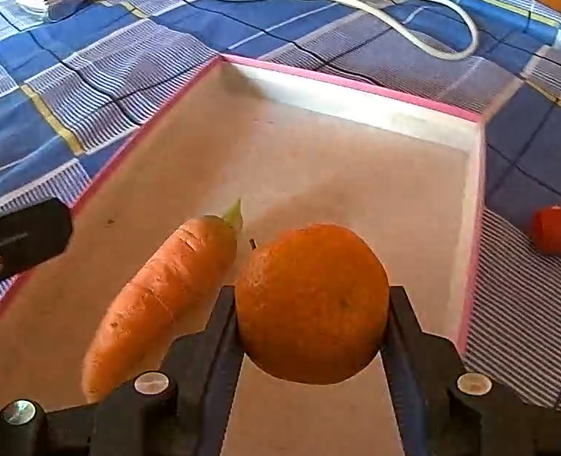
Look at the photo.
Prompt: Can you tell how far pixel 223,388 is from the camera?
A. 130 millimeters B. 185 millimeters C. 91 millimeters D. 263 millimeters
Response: C.

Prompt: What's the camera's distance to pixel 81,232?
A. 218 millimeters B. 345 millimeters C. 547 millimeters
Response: A.

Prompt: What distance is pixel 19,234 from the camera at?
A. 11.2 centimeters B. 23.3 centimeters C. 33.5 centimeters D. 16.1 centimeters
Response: A.

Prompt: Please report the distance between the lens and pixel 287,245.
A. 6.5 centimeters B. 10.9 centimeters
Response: B.

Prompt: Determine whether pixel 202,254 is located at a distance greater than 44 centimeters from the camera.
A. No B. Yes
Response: A.

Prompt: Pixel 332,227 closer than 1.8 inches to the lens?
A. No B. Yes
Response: A.

